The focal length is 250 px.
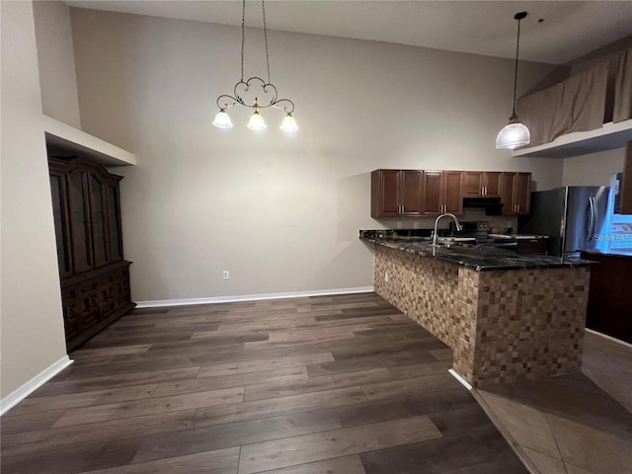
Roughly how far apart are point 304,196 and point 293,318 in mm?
1856

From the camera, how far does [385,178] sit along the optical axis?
3.83m

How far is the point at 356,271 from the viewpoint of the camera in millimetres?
4176

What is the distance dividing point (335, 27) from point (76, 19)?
3453 mm

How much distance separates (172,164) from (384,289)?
3683 millimetres

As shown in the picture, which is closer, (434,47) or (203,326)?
(203,326)

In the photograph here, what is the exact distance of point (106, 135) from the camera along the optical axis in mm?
3387

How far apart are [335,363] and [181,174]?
10.7 ft

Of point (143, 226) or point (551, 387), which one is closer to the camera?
point (551, 387)

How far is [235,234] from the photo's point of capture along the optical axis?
3781 millimetres

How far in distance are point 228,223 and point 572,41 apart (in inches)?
240

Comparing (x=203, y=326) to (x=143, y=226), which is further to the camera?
(x=143, y=226)

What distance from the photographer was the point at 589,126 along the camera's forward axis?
3.39 meters

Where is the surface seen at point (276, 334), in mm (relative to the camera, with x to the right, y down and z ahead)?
(-440, 1097, 2766)

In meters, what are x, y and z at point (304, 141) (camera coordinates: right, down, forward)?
(-0.18, -1.48, 3.82)

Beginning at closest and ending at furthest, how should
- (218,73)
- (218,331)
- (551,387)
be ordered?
(551,387), (218,331), (218,73)

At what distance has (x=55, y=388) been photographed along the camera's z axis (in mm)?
1920

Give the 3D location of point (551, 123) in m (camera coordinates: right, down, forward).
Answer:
(3.73, -1.79, 3.88)

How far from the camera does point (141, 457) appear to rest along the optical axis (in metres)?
1.36

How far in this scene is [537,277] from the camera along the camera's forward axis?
1872mm

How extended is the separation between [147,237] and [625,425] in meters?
4.99

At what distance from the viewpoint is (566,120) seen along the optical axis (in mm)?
3656

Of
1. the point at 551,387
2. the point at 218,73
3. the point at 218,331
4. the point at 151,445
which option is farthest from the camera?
the point at 218,73
